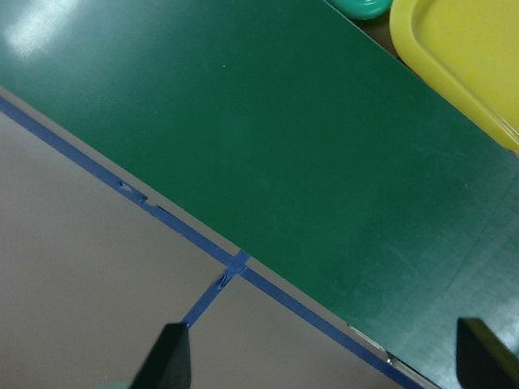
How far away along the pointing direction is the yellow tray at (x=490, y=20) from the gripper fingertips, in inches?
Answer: 6.8
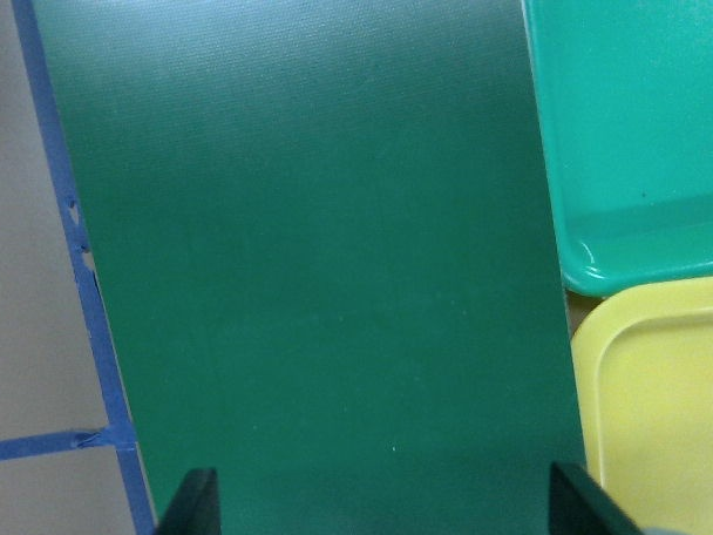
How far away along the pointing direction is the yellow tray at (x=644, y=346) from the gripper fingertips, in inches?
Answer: 3.5
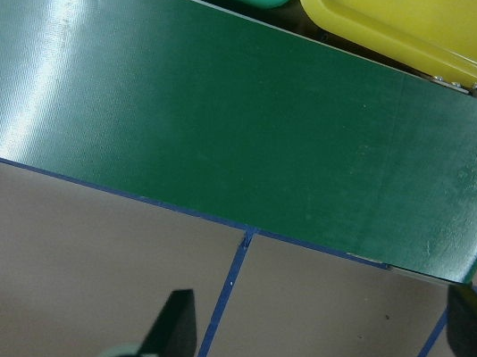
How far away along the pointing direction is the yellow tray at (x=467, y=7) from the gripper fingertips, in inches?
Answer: 8.1
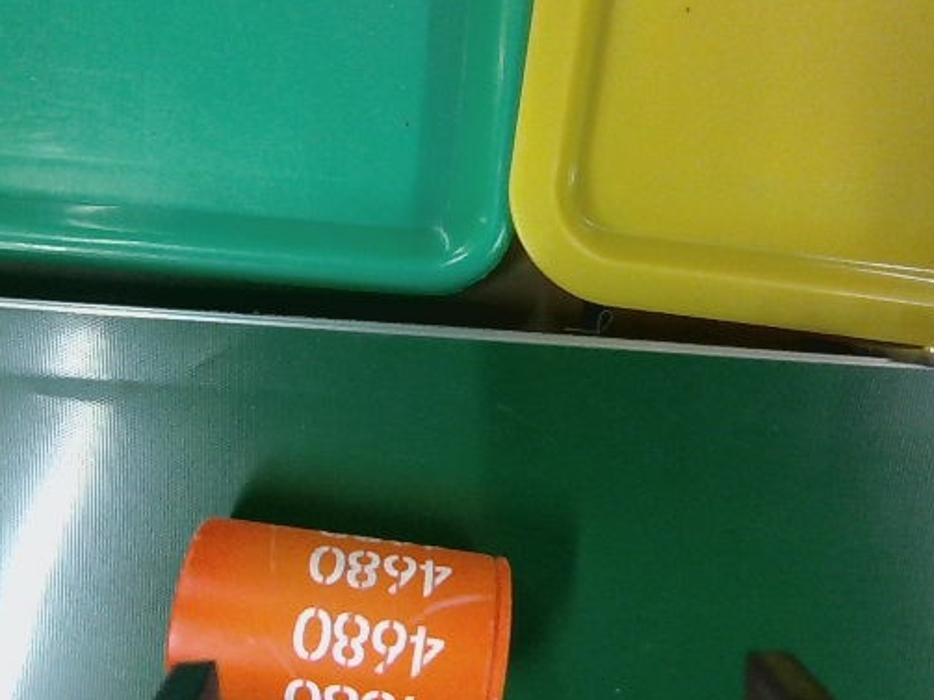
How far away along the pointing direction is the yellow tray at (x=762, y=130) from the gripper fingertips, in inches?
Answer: 5.6
